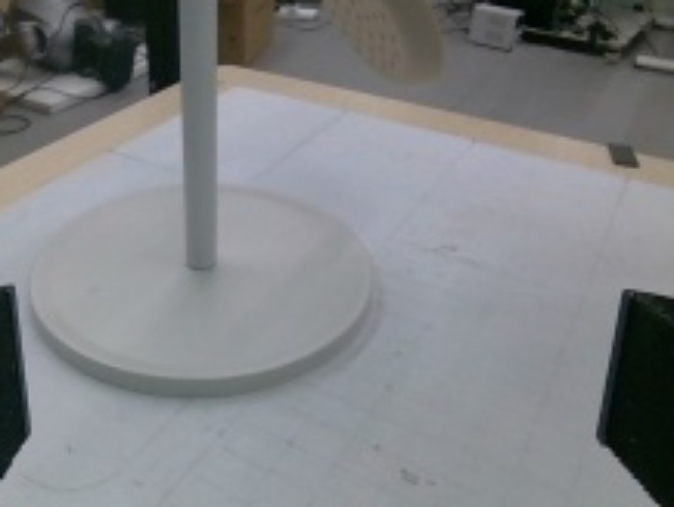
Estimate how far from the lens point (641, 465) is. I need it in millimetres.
87 mm.
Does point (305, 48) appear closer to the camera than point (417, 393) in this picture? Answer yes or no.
No.
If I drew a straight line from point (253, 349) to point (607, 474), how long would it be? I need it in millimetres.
177 mm.
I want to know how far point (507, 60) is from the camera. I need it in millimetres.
2894 mm.
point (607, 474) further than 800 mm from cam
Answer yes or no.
No.
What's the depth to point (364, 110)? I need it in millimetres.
718 mm.
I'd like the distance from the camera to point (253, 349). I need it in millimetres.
351 mm.
